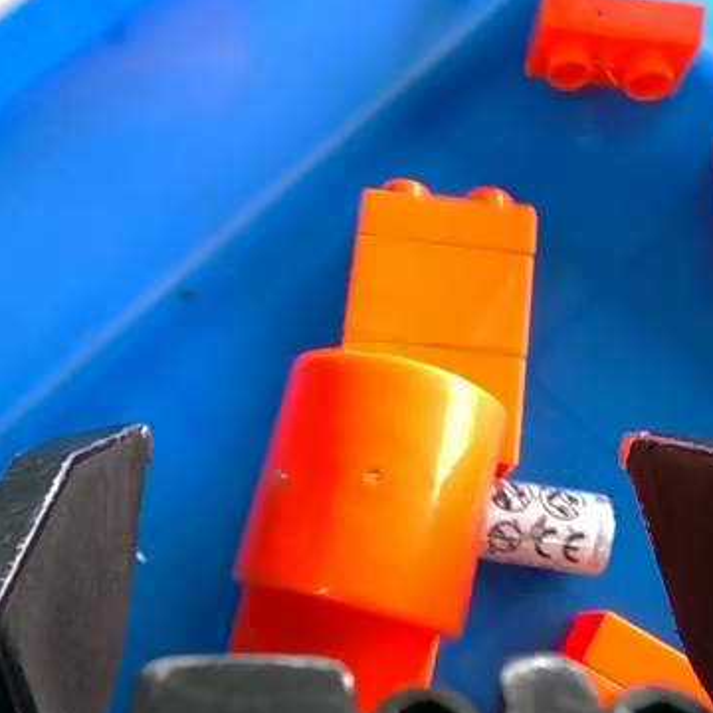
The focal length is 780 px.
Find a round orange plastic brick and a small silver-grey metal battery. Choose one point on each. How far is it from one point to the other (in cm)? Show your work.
Round orange plastic brick: pixel (369, 490), depth ≈ 9.6 cm
Small silver-grey metal battery: pixel (551, 523), depth ≈ 12.5 cm
Offset across the image ≈ 3.1 cm
Depth offset = 12.5 − 9.6 = 2.9 cm
Total distance = √(offset across the image² + depth offset²) = √(3.1² + 2.9²) = 4.2 cm
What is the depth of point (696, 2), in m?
0.16
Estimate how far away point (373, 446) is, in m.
0.10
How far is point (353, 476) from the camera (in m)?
0.10
